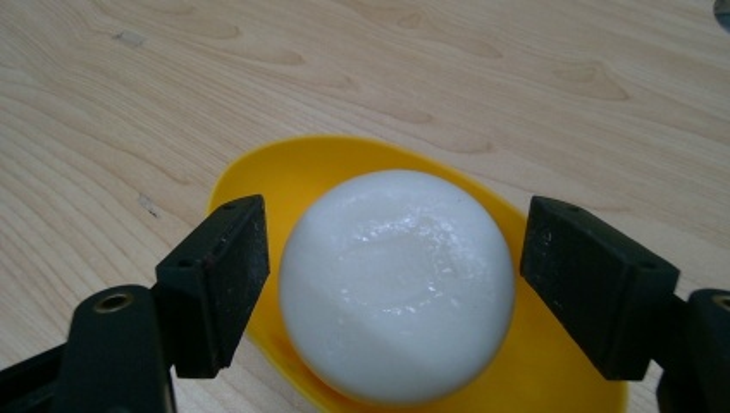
Question: Guess how far the spot at (21, 193) is from the lens. No need to be exact.
Answer: 19 cm.

Question: the spot at (643, 121) further from lens than the shallow yellow plastic dish @ (284, 176)
Answer yes or no.
Answer: Yes.

Question: What's the distance to the spot at (159, 112) from the camera position? No need to be exact.
Answer: 21 cm.

Question: Tell me the distance from the viewpoint to the spot at (291, 81). No need to be exact.
Answer: 21 cm.

Question: Tell me the distance from the viewpoint to the spot at (713, 279). No need to be exact.
Answer: 15 cm.

Question: camera to the spot at (50, 326) distance pls
No need to be exact.
Answer: 16 cm.

